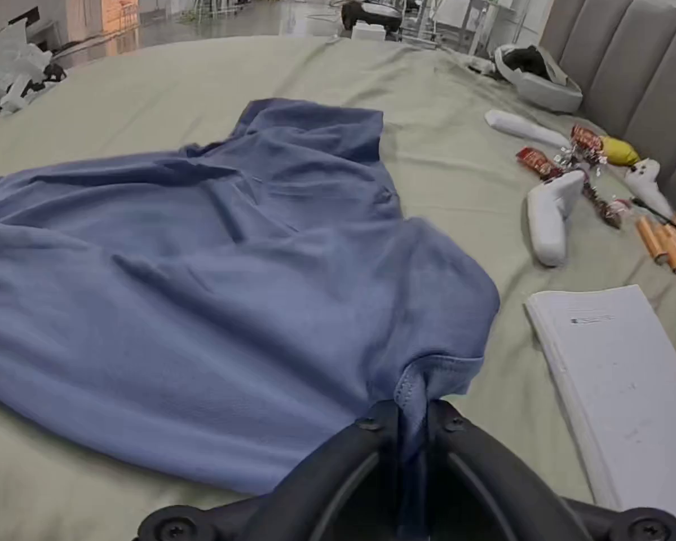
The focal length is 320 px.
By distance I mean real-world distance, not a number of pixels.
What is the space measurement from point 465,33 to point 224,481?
5040mm

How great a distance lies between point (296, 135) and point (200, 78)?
33.0 centimetres

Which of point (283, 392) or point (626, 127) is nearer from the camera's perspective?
point (283, 392)

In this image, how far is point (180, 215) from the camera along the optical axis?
0.766 feet

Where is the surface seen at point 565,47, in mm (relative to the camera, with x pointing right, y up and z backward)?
(529, 577, -528)

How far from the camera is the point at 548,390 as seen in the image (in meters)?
0.159

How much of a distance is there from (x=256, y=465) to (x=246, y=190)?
7.47 inches

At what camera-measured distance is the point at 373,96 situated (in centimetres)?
42.0

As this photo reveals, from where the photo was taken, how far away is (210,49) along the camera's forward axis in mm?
618

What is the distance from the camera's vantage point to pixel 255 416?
147 millimetres

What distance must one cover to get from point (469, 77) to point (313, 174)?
20.76 inches

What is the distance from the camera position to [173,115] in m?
0.363

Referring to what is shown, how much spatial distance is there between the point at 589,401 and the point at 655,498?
0.298 ft

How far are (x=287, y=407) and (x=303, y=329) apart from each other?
4.1cm

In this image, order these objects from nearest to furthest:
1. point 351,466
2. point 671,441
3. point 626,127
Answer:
1. point 351,466
2. point 671,441
3. point 626,127

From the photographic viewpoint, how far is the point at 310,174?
25.7cm

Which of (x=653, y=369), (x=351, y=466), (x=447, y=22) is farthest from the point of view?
(x=447, y=22)

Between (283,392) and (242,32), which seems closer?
(283,392)

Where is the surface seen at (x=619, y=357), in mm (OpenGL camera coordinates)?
(203, -66, -166)

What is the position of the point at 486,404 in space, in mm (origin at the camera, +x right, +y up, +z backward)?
(81, -77, -157)

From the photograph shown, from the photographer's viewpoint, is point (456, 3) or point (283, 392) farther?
point (456, 3)

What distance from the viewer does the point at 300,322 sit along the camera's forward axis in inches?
6.59

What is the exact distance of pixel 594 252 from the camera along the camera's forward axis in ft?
0.796
